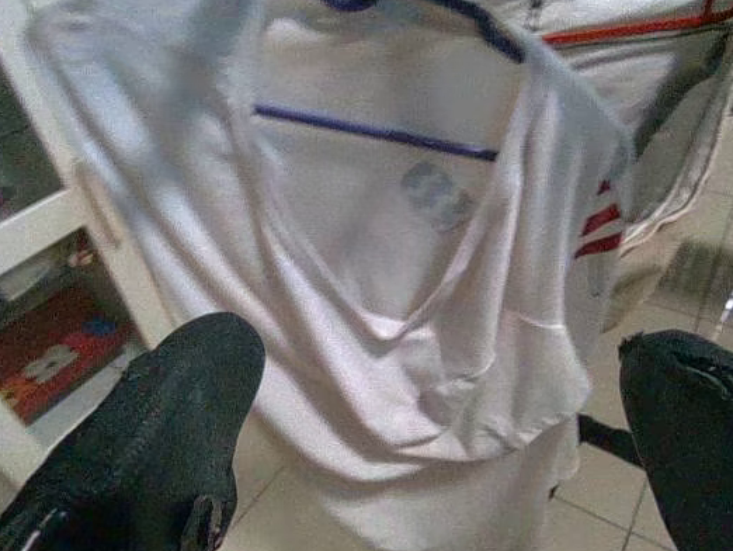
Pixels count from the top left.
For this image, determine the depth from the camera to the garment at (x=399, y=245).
The camera is 39.0 cm from the garment at (x=399, y=245).
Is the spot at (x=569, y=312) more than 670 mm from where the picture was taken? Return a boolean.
False
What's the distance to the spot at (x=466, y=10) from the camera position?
Somewhere near 29.3 cm.
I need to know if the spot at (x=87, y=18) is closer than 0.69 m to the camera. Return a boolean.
True
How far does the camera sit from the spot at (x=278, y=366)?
Maybe 46.3 cm.
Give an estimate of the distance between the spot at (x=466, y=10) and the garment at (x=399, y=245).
About 15.3 cm.
